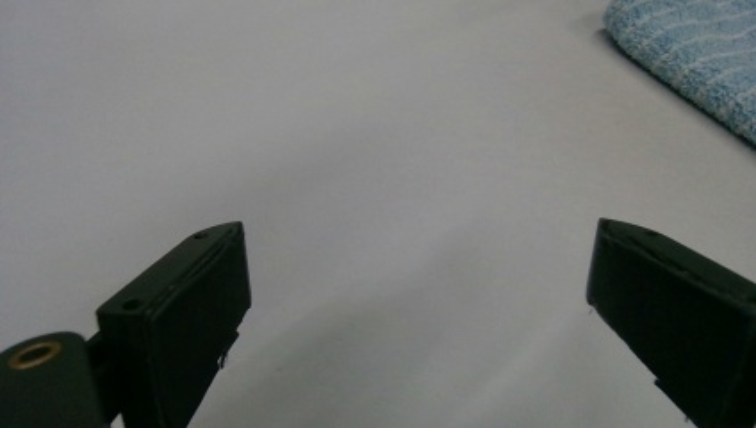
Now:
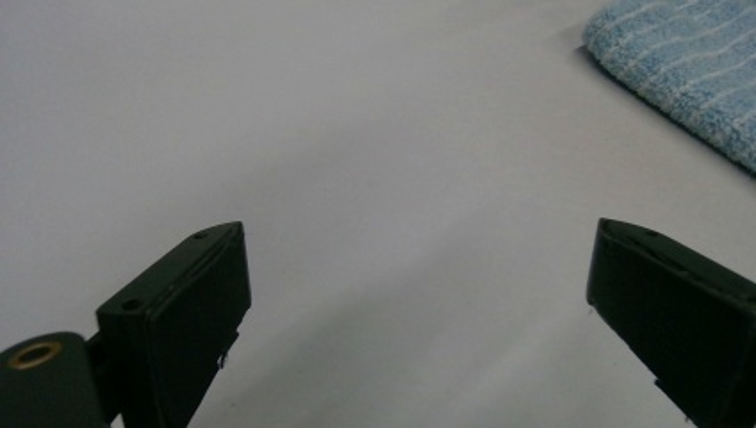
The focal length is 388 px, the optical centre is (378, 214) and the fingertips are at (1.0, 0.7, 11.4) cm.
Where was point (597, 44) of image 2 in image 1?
[615, 25]
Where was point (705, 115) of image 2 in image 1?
[710, 90]
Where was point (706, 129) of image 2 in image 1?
[712, 103]
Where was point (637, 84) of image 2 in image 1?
[650, 62]
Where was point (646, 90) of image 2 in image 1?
[658, 67]
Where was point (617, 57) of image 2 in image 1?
[633, 37]
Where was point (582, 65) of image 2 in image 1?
[600, 44]
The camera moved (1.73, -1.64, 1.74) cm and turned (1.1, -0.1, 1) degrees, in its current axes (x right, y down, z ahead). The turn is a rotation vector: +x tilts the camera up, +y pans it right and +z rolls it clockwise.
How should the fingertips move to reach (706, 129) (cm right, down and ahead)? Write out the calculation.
In image 1: (712, 103)
Lens distortion: small
With the camera's turn undone = (712, 103) rotated by (-1.1, 0.1, -1) degrees = (709, 105)
Parallax in y = 105 - 129 = -24 px
Pixels from centre = 105 - 214 = -109 px
Depth = (focal length * move down - pixels from centre * move ahead) / parallax = (388 * (-1.64) - (-109) * 1.74) / (-24) = (-636.32 - (-189.66)) / (-24) = -446.66 / (-24) = 18.6 cm
Right of the camera ~ 15.9 cm
Down from the camera ~ -4.1 cm
Offset = (right, down, depth) - fingertips = (15.9, -4.1, 18.6) - (1.0, 0.7, 11.4) = (14.9, -4.8, 7.2) cm
Between the fingers? no
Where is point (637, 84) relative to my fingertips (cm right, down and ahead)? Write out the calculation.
In image 1: (650, 62)
Lens distortion: small
With the camera's turn undone = (650, 62) rotated by (-1.1, 0.1, -1) degrees = (646, 66)
Parallax in y = 66 - 84 = -18 px
Pixels from centre = 66 - 214 = -148 px
Depth = (focal length * move down - pixels from centre * move ahead) / parallax = (388 * (-1.64) - (-148) * 1.74) / (-18) = (-636.32 - (-257.52)) / (-18) = -378.8 / (-18) = 21.0 cm
Right of the camera ~ 14.2 cm
Down from the camera ~ -7.1 cm
Offset = (right, down, depth) - fingertips = (14.2, -7.1, 21.0) - (1.0, 0.7, 11.4) = (13.2, -7.8, 9.6) cm
Between the fingers? no
